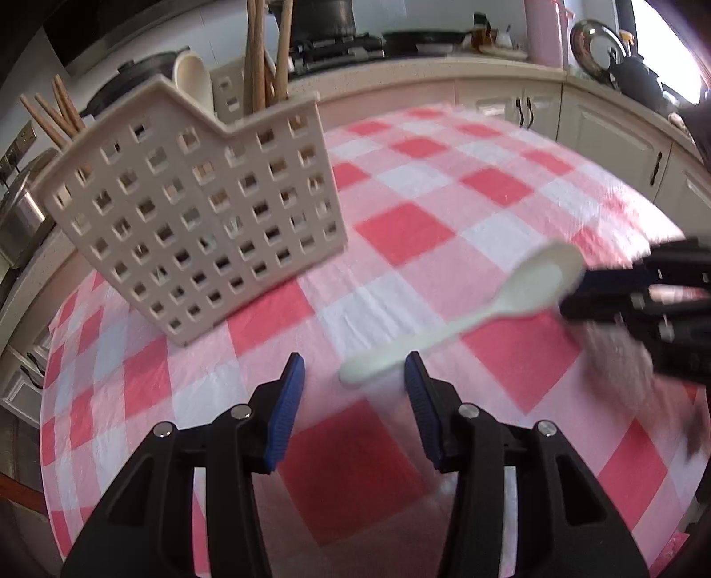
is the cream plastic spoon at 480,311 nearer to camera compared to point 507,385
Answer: Nope.
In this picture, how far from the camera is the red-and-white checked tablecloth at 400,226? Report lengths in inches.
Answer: 7.8 inches.
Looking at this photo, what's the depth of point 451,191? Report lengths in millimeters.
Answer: 218 millimeters.
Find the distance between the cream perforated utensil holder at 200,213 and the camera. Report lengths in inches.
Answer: 4.6 inches.
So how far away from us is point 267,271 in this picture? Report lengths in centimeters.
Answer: 16.5 centimeters.
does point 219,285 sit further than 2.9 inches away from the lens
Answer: Yep.
